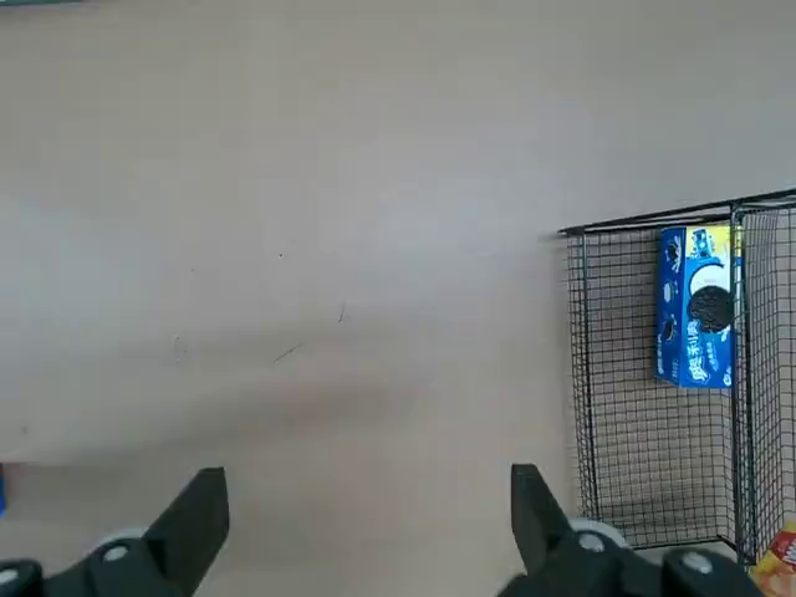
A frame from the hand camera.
How far in front of the end effector tip, along its axis, is the yellow snack box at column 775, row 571?
[a] 7.6 in
[b] 13.1 in
a

Up or down, and how much, to bring the fingers in line with the yellow snack box in the wrist camera picture?
[a] down: 6.9 in
[b] up: 6.9 in
a

Should the hand be moved left or right to match up with the yellow snack box?
[a] left
[b] right
b

